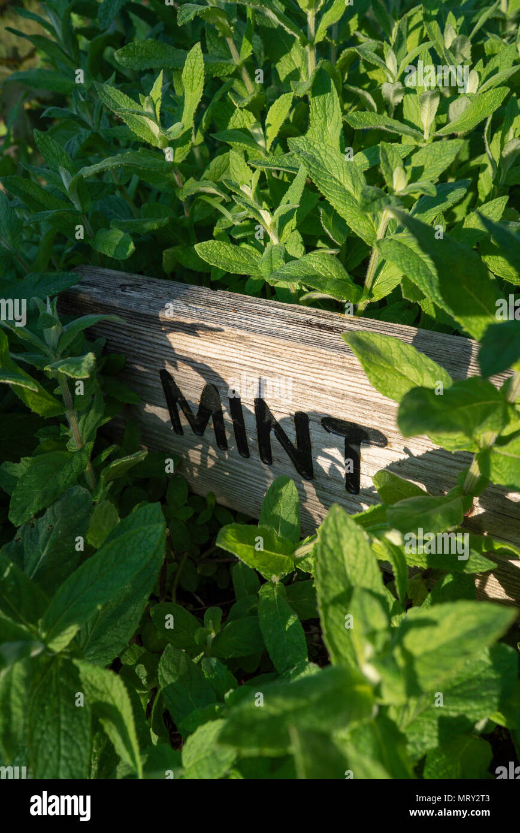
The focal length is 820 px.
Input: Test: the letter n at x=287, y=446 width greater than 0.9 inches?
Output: Yes.
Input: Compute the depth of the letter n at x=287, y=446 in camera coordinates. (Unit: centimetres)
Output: ~47.3 centimetres.
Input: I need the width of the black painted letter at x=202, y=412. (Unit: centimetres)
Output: ~3.8 centimetres.
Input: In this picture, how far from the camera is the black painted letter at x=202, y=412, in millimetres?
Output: ~497 millimetres.
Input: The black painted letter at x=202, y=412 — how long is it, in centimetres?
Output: ~5.7 centimetres.
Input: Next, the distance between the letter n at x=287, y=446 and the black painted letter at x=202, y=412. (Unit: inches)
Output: ~2.3 inches.
